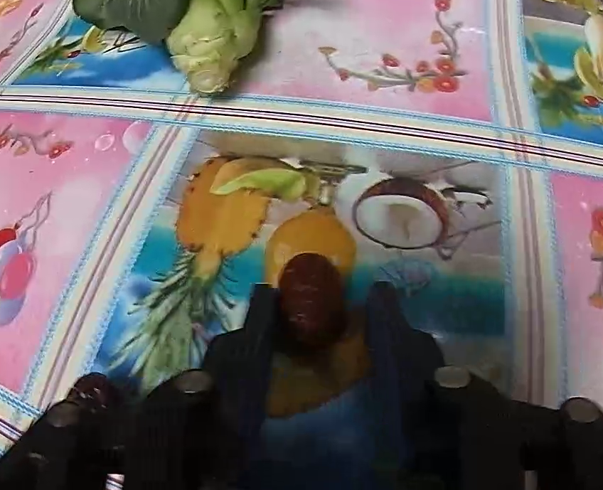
**Question:** distance camera the point at (x=244, y=489)
Report lengths in cm.
**Answer:** 10.3 cm

**Question:** distance camera the point at (x=515, y=255)
Report lengths in cm.
**Answer:** 13.5 cm

**Question:** distance camera the point at (x=491, y=212)
Report lengths in cm.
**Answer:** 14.4 cm

**Question:** distance camera the point at (x=121, y=35)
Report lengths in cm.
**Answer:** 21.9 cm

**Question:** distance camera the point at (x=462, y=64)
Report lengths in cm.
**Answer:** 18.5 cm

**Question:** distance camera the point at (x=89, y=295)
Report lengths in cm.
**Answer:** 13.5 cm

